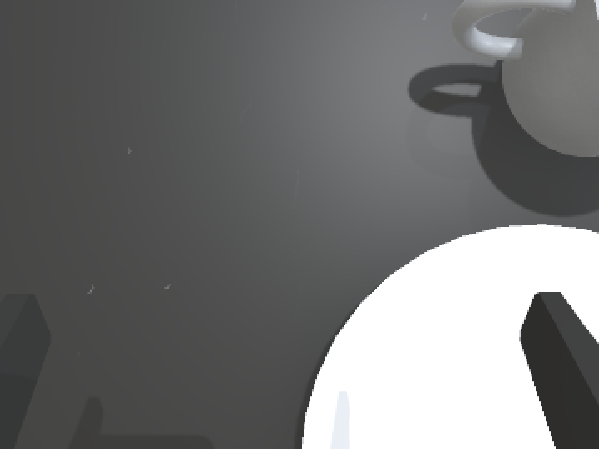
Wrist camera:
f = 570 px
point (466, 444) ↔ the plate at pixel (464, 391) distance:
2.5 centimetres
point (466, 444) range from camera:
27.0 centimetres
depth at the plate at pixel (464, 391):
27.1 centimetres
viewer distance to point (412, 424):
27.1 centimetres
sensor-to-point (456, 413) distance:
27.0 centimetres
